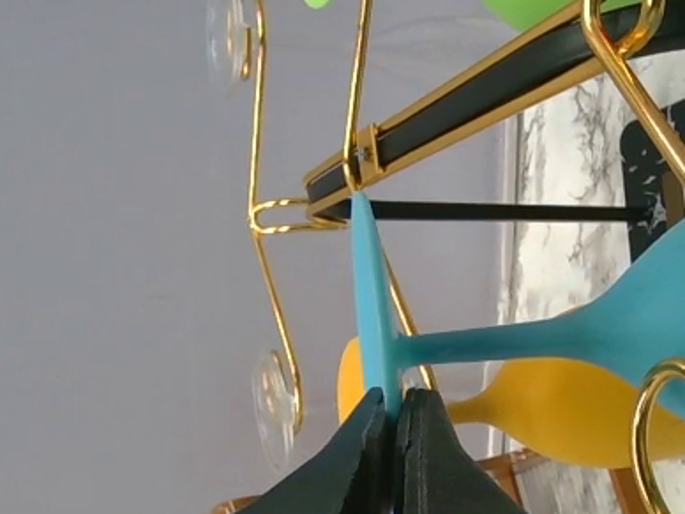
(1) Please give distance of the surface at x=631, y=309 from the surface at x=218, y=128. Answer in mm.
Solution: 495 mm
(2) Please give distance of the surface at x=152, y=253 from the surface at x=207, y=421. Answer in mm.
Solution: 154 mm
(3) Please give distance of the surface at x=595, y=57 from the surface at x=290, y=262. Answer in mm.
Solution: 486 mm
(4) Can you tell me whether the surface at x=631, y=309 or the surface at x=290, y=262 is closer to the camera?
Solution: the surface at x=631, y=309
